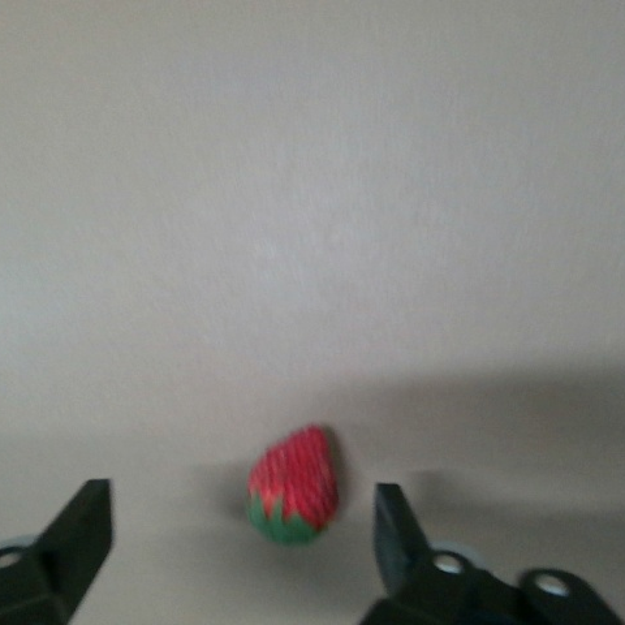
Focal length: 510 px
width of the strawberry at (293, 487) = 3.2 cm.
